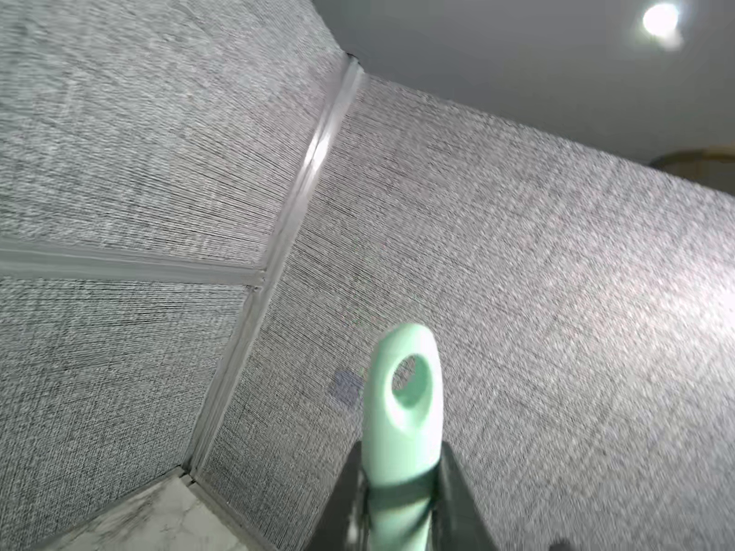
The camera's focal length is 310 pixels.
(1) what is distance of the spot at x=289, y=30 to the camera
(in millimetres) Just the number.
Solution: 518
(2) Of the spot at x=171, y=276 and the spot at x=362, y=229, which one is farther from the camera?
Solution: spot at x=362, y=229
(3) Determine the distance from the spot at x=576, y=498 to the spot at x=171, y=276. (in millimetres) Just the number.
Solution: 747
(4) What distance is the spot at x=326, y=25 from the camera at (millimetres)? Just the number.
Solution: 557
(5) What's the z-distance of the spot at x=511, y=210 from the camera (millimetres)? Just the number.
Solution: 535
